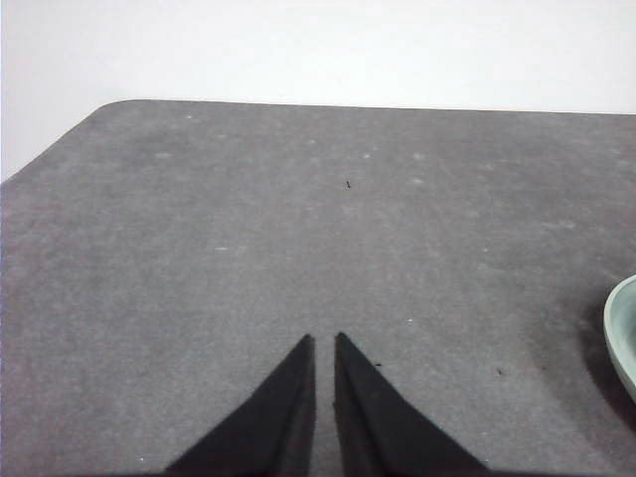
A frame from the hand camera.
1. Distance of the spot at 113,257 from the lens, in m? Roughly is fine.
0.35 m
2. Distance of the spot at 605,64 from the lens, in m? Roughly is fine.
0.70 m
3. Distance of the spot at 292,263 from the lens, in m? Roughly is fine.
0.36 m
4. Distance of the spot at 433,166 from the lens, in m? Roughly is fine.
0.53 m
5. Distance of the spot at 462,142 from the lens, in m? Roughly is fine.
0.60 m
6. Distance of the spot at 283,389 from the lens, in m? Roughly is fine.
0.09 m
